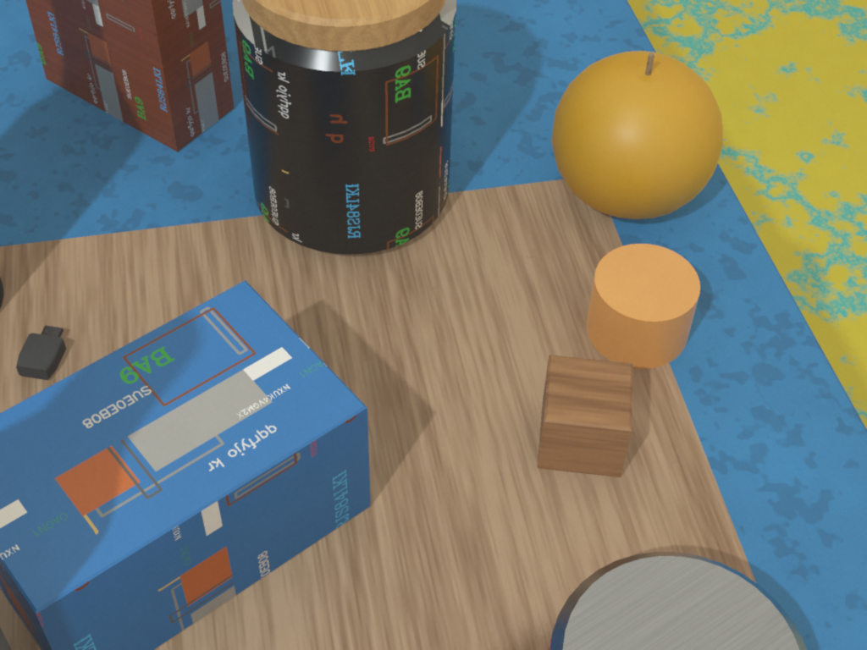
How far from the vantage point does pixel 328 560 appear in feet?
1.555

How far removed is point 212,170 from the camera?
0.608m

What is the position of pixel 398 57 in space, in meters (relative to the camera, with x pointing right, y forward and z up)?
(-0.013, 0.494, 0.102)

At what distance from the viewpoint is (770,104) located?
1688 mm

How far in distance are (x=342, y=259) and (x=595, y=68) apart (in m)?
0.138

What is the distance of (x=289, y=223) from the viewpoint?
0.562 metres

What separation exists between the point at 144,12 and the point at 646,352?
259 millimetres

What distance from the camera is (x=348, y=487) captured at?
0.468m

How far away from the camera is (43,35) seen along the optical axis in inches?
24.48

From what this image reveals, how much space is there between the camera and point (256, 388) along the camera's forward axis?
44.5 cm

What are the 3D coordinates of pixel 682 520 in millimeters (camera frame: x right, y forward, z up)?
(94, 488, -74)

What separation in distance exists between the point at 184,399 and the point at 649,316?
0.617 feet

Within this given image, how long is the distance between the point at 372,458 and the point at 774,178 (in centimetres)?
120.3

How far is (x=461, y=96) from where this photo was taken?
25.46 inches

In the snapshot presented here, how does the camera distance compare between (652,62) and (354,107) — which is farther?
(652,62)

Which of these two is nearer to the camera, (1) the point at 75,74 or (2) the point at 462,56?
(1) the point at 75,74

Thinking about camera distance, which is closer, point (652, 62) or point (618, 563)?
point (618, 563)
